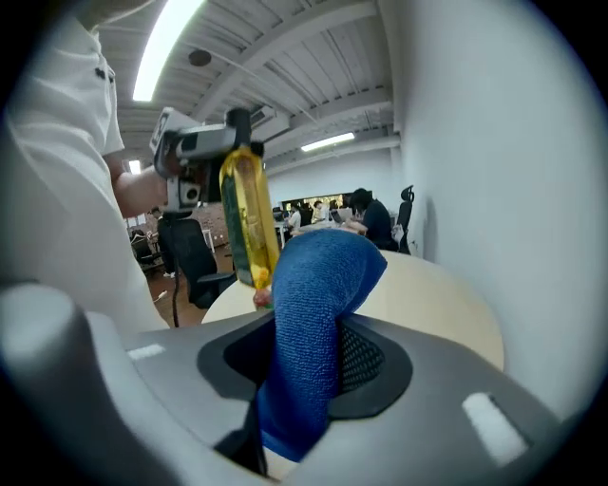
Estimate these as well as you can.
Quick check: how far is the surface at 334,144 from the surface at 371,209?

2.88 meters

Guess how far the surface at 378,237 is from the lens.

1.36 meters

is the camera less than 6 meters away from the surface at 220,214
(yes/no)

yes

